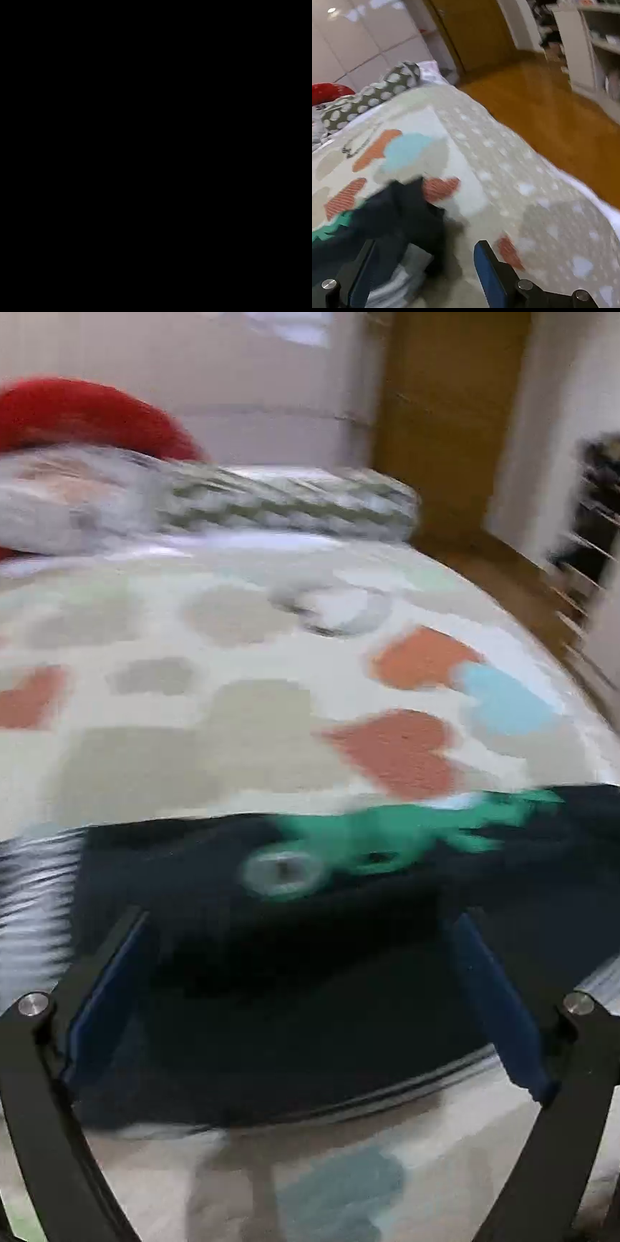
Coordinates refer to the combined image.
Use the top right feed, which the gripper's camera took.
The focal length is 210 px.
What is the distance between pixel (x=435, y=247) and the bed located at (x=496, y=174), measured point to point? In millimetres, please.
~108 mm

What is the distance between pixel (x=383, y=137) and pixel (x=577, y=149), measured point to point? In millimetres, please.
~958 mm

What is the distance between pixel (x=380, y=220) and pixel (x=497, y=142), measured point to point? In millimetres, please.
~179 mm

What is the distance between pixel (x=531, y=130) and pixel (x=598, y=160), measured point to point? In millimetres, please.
~469 mm

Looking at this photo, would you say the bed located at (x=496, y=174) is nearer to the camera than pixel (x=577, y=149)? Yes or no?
Yes

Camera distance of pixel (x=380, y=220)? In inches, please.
~5.9 in

